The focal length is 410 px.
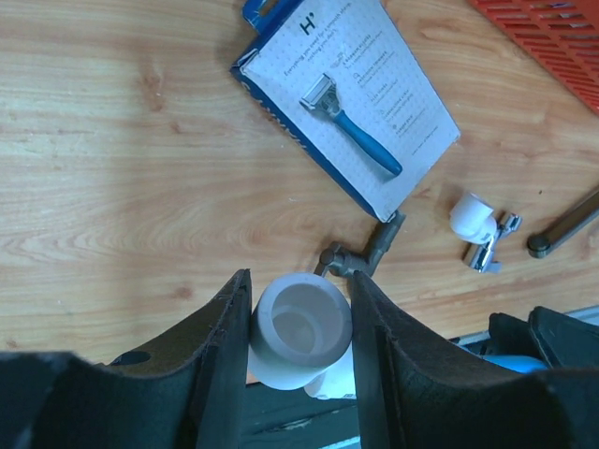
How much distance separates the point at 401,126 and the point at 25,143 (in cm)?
28.6

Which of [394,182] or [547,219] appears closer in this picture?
[394,182]

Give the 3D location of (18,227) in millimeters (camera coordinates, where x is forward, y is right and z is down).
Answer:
(286, -198, 2)

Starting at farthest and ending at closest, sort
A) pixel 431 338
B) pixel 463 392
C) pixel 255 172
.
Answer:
pixel 255 172
pixel 431 338
pixel 463 392

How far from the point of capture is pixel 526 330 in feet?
0.69

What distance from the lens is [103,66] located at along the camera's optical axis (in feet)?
0.90

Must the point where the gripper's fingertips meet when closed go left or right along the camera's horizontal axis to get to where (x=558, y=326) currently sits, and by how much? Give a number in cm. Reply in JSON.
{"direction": "right", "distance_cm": 12.8}

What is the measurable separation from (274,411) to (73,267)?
261 millimetres

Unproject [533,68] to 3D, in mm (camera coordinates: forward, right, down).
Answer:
(436, 256, -171)

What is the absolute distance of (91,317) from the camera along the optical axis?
1.080 ft

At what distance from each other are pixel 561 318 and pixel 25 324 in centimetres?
36.0

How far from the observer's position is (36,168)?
0.28 meters

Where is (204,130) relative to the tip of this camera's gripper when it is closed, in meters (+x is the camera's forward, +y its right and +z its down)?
(0.167, -0.075, -0.092)

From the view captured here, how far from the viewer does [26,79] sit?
0.26 metres

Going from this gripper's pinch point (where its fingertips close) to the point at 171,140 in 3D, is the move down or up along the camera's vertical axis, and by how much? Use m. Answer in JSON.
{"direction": "up", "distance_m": 0.082}

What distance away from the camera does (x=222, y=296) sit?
11.4cm

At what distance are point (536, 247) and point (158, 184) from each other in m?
0.47

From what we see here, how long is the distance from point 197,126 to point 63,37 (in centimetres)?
10.1

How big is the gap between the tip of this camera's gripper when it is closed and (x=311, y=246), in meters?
0.24

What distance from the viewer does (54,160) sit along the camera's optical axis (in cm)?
28.2

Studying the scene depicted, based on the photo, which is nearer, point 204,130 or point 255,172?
point 204,130

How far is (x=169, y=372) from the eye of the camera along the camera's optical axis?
0.186 ft

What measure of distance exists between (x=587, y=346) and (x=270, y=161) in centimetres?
25.4

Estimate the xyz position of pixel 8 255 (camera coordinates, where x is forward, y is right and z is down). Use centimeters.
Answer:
(29.0, -20.8, 2.3)

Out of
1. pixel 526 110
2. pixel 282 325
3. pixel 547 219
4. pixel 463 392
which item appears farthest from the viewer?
pixel 547 219

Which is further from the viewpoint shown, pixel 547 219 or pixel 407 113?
pixel 547 219

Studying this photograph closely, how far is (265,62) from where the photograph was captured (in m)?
0.28
